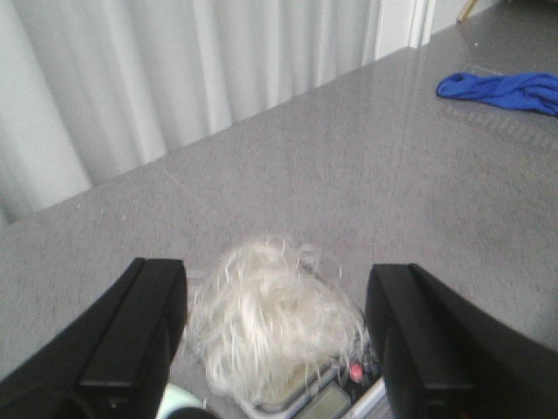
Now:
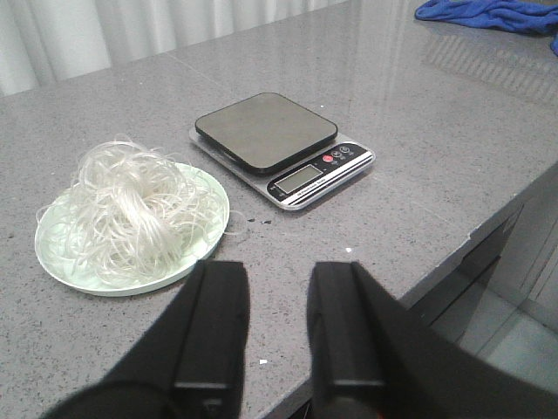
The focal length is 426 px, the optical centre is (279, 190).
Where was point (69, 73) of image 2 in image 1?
[42, 202]
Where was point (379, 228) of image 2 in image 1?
out of view
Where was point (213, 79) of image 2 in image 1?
[208, 207]
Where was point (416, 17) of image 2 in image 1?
[437, 95]
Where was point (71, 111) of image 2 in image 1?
[39, 270]
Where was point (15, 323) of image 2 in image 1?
out of view
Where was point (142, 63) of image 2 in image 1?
[127, 180]
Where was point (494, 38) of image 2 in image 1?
[533, 126]
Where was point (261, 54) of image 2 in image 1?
[263, 161]
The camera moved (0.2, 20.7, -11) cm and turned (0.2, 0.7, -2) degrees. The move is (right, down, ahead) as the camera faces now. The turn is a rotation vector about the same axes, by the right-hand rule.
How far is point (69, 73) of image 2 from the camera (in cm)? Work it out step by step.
Same point in image 1: (42, 202)
Lens distortion: small
With the camera's turn undone = (42, 202) rotated by (-0.2, -0.7, 2) degrees = (35, 195)
Parallax in y = 195 − 73 = 122 px
Pixels from centre = 195 − 190 = 5 px
Depth = (focal length × move down − pixels from centre × move ahead) / parallax = (426 × 20.7 − 5 × (-11)) / 122 = (8818.2 − (-55)) / 122 = 8873.2 / 122 = 72.7 cm
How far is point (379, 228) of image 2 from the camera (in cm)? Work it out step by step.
Same point in image 1: out of view, so can't triangulate
Estimated depth ≈ 43.6 cm
